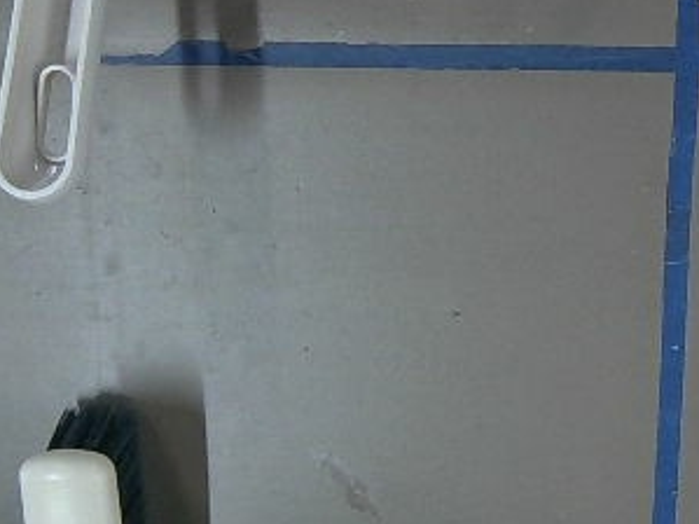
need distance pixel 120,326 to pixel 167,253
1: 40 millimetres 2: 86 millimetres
1
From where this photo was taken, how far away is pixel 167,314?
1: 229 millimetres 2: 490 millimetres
2
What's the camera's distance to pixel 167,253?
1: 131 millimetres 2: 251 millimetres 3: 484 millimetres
3
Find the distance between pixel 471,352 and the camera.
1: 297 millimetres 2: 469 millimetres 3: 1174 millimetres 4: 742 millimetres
2
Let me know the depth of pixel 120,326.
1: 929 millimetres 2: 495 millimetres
2
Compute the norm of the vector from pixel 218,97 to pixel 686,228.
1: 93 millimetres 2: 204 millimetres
2
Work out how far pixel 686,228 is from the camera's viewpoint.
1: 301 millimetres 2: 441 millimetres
2
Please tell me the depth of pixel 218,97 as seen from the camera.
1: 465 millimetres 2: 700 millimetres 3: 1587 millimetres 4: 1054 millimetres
1
